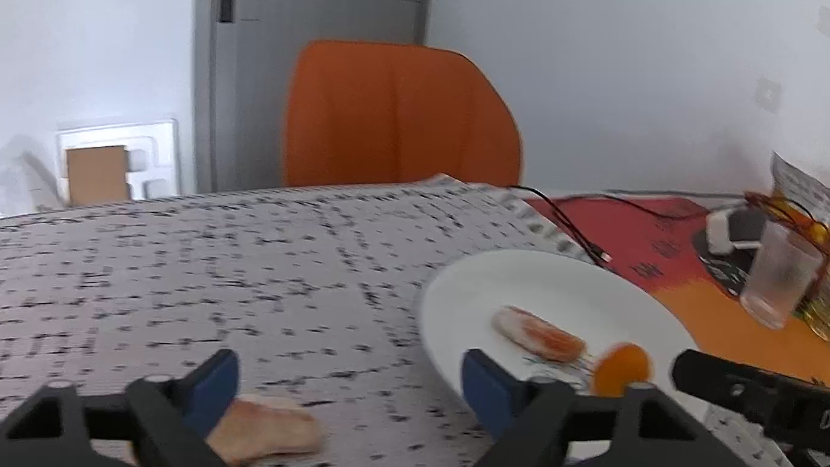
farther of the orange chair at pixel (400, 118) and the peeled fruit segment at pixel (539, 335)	the orange chair
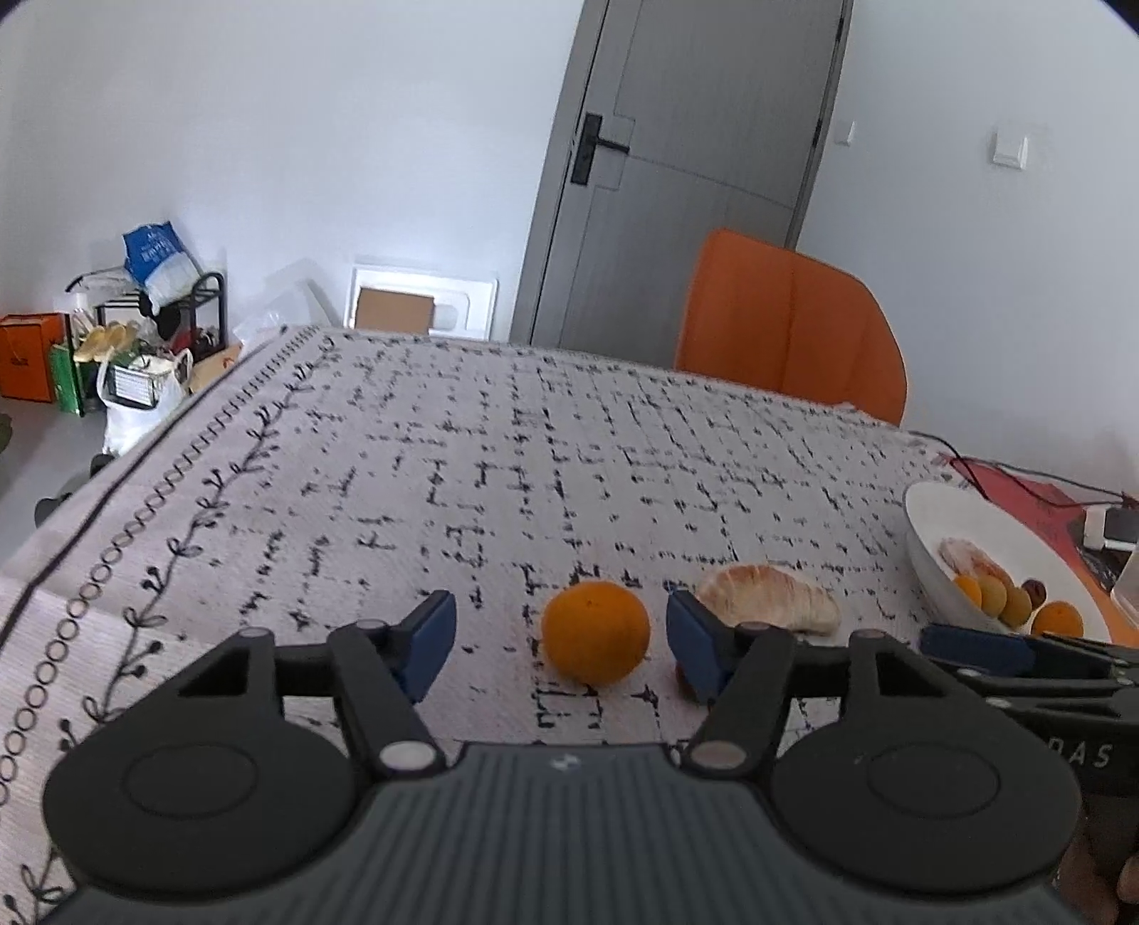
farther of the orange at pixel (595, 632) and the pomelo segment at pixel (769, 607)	the pomelo segment
